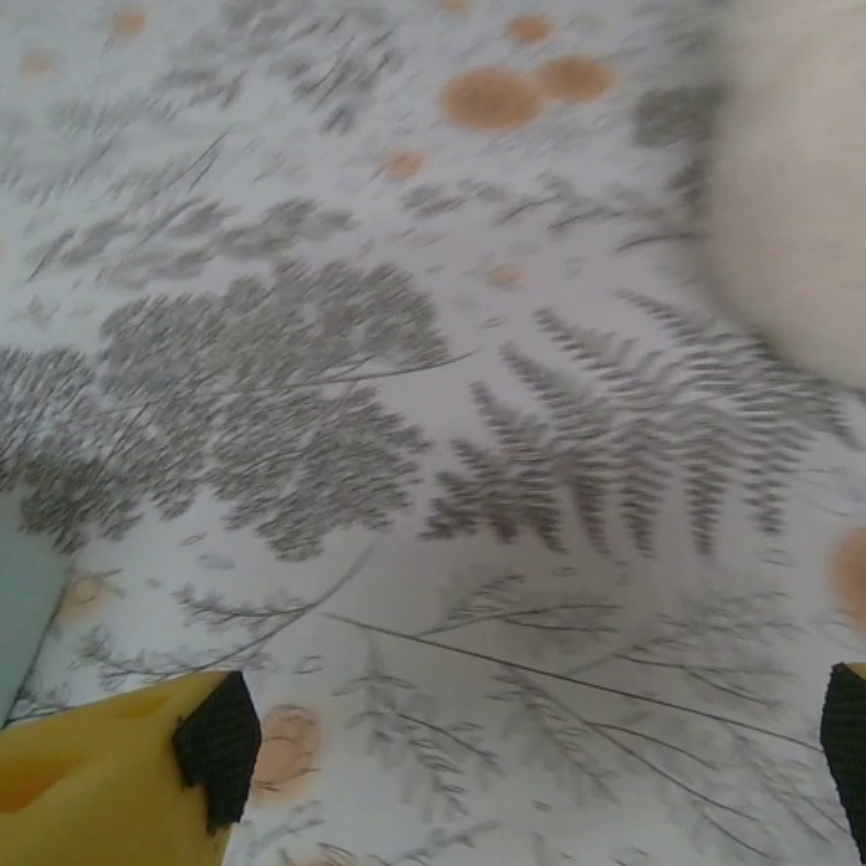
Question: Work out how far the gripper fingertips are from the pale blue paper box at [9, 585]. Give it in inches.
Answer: That's about 5.6 inches.

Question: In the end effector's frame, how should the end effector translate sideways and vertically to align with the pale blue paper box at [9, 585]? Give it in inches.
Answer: Go 4.8 inches to the left and 1.1 inches down.

